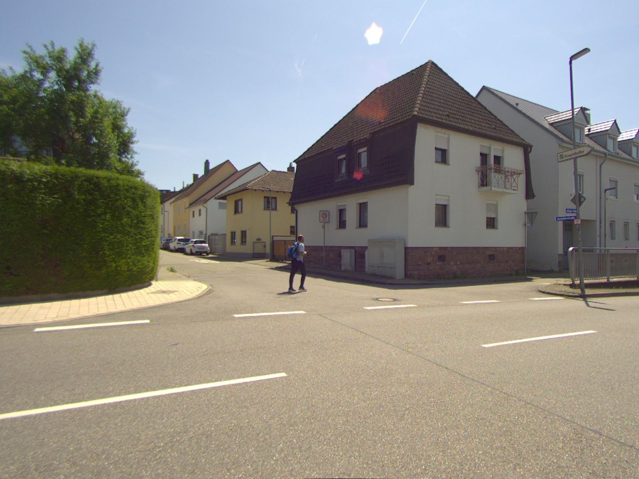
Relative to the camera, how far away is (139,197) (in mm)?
11328

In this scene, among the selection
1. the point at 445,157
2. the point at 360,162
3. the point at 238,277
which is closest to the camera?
the point at 238,277

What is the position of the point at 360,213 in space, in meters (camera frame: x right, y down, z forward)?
(2.20, -1.34, 20.75)

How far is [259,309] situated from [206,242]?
3220 centimetres

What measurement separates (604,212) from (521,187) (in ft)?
33.4

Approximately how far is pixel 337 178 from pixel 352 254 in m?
4.25

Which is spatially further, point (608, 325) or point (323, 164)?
point (323, 164)

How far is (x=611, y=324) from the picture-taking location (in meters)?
7.12

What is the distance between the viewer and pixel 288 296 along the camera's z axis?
10.6m

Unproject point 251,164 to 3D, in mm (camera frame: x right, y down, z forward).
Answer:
(-8092, -8532, 47477)

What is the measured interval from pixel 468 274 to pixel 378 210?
5481 mm

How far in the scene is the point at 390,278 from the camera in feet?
53.5

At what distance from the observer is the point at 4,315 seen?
23.7ft

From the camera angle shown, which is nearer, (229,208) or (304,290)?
(304,290)

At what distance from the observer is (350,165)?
20708mm

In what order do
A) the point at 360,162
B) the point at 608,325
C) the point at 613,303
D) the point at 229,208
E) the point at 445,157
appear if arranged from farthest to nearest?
the point at 229,208
the point at 360,162
the point at 445,157
the point at 613,303
the point at 608,325

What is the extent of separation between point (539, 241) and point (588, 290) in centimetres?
1214

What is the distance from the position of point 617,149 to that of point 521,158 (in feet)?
43.9

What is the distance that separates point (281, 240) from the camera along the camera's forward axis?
28.0 meters

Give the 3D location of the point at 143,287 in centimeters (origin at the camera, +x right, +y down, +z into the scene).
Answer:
(-500, 132, 1156)

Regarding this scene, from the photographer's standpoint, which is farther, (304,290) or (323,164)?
(323,164)

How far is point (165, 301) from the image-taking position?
30.5ft

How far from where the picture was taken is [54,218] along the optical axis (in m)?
8.88
